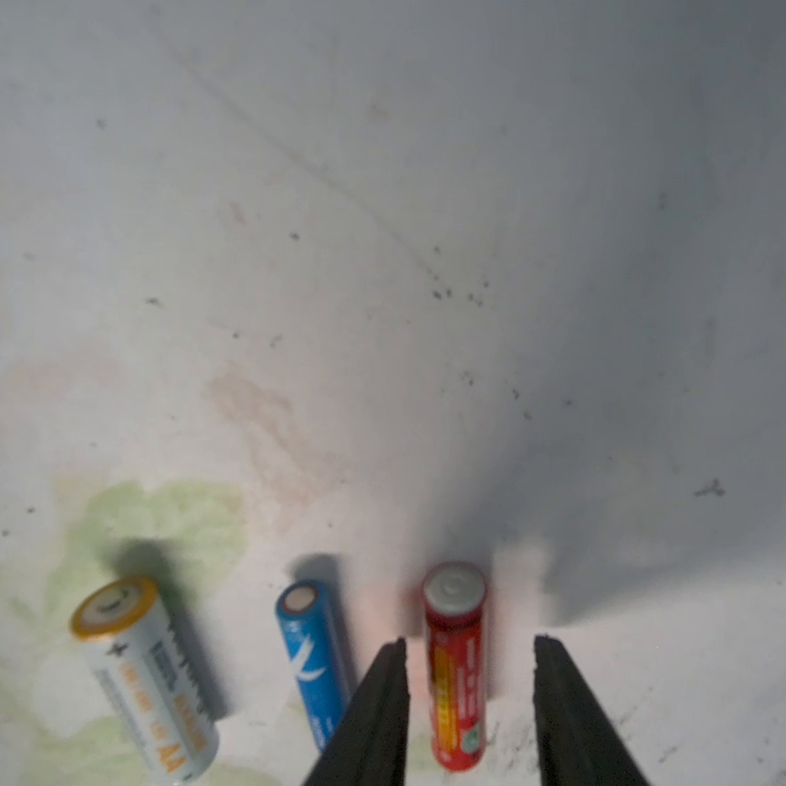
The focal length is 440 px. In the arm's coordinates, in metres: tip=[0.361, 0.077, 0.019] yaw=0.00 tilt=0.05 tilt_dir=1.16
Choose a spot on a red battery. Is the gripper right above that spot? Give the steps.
Red battery: pixel (454, 667)
Going straight down, the gripper lands at: (459, 655)
Gap right in the image ≈ -0.001 m
Gap up in the image ≈ 0.003 m
Image right, in the arm's axes = (cos(yaw), sin(yaw)) = (cos(0.00), sin(0.00)) = (1.000, 0.000)
Image up, in the arm's axes = (-sin(yaw), cos(yaw)) = (0.000, 1.000)
Move = gap right * image right + gap up * image up = -0.001 * (1.000, 0.000) + 0.003 * (0.000, 1.000) = (-0.001, 0.003) m
Target = tip + move = (0.361, 0.077) + (-0.001, 0.003) = (0.360, 0.080) m
Distance to move = sqrt((-0.001)^2 + 0.003^2) = 0.003 m
Lined up (within 0.02 m)? 0.003 < 0.02, so yes
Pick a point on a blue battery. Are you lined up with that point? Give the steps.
Blue battery: pixel (310, 654)
Going straight down, the gripper lands at: (459, 655)
Gap right in the image ≈ -0.031 m
Gap up in the image ≈ 0.004 m
Image right, in the arm's axes = (cos(yaw), sin(yaw)) = (cos(0.00), sin(0.00)) = (1.000, 0.000)
Image up, in the arm's axes = (-sin(yaw), cos(yaw)) = (0.000, 1.000)
Move = gap right * image right + gap up * image up = -0.031 * (1.000, 0.000) + 0.004 * (0.000, 1.000) = (-0.031, 0.004) m
Target = tip + move = (0.361, 0.077) + (-0.031, 0.004) = (0.330, 0.081) m
Distance to move = sqrt((-0.031)^2 + 0.004^2) = 0.031 m
Lined up (within 0.02 m)? 0.031 >= 0.02, so no
